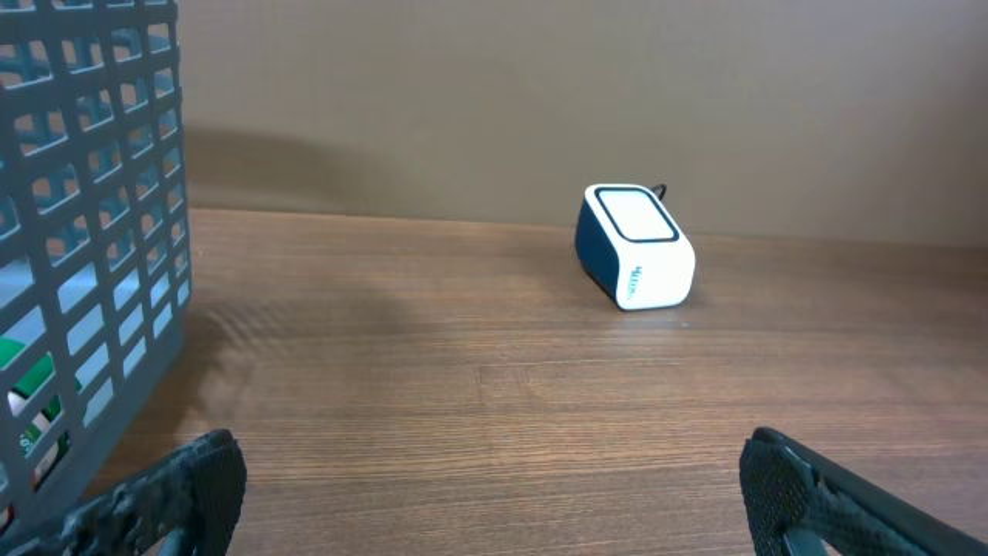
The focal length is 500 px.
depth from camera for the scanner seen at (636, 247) 47.4 cm
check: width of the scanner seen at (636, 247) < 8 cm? No
